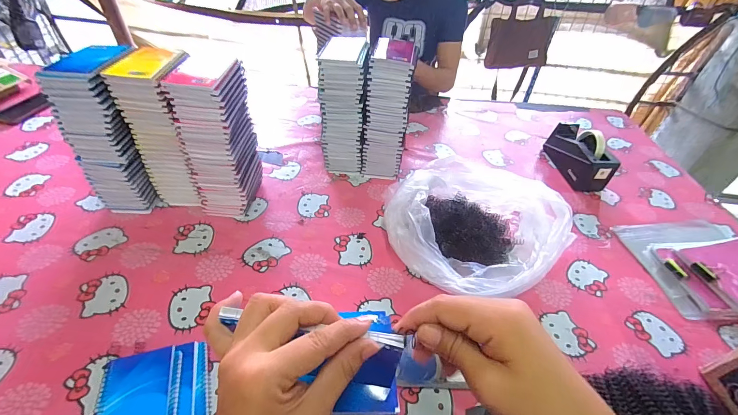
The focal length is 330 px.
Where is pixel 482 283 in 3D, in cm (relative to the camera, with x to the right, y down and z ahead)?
(19.9, 13.3, 58.7)

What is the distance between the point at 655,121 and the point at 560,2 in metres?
1.017

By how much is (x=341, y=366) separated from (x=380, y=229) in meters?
0.511

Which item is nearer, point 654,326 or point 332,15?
point 654,326

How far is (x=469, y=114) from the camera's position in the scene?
1.129 meters

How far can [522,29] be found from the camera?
1536 mm

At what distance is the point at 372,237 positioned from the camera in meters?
0.703

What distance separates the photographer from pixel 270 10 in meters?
1.608

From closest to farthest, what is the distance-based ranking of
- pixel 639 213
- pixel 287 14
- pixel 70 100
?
pixel 70 100, pixel 639 213, pixel 287 14

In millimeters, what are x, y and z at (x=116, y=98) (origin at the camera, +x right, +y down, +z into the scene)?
(-436, -188, 578)

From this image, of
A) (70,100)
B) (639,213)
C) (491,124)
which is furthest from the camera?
(491,124)

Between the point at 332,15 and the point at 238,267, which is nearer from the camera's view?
the point at 238,267

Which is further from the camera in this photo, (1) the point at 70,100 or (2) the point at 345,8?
(2) the point at 345,8

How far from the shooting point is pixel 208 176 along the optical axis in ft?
2.177

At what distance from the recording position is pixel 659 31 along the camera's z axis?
1566 millimetres

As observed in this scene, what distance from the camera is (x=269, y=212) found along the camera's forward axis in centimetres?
74.3

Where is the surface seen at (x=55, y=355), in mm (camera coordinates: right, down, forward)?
(-467, 220, 498)

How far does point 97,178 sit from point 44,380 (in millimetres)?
368

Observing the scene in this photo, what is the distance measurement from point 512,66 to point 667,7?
0.675m

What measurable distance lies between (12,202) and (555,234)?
1.108 metres

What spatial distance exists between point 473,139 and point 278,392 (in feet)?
3.164

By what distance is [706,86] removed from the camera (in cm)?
164.1

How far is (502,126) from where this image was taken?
1.083m
